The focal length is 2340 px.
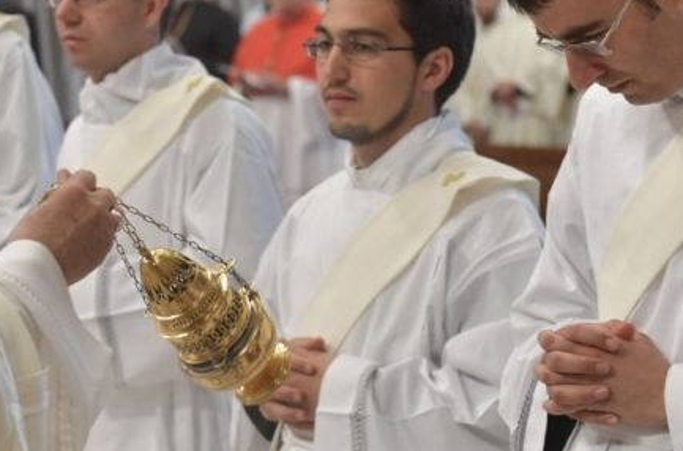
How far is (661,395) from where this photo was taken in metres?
3.32

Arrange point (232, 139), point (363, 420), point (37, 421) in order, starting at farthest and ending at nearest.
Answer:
point (232, 139), point (363, 420), point (37, 421)

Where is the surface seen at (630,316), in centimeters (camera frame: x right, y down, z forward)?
(42, 13, 345)

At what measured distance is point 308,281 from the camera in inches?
173

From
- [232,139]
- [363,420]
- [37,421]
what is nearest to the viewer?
[37,421]

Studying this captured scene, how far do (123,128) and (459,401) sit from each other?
4.41ft

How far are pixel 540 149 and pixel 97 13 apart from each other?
4.70m

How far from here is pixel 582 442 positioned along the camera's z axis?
139 inches

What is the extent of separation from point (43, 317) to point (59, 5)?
2.00 metres

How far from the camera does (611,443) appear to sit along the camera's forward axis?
3.48 m

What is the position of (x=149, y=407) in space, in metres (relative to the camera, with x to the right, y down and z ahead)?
(-0.42, 0.40, 5.08)

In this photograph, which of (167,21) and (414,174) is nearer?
(414,174)

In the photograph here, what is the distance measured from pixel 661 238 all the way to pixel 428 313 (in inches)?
33.8

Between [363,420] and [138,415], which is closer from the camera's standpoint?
[363,420]

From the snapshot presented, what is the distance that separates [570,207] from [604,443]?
16.3 inches

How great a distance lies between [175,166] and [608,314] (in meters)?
1.75

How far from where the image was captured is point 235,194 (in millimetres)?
5003

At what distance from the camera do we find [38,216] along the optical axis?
3371mm

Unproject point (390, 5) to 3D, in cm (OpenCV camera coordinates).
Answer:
(9, -41, 432)

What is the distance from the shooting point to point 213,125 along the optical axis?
5.06 meters

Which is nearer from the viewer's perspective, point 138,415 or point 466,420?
point 466,420

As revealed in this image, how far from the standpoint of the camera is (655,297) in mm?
3437

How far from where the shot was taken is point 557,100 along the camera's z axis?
50.4ft
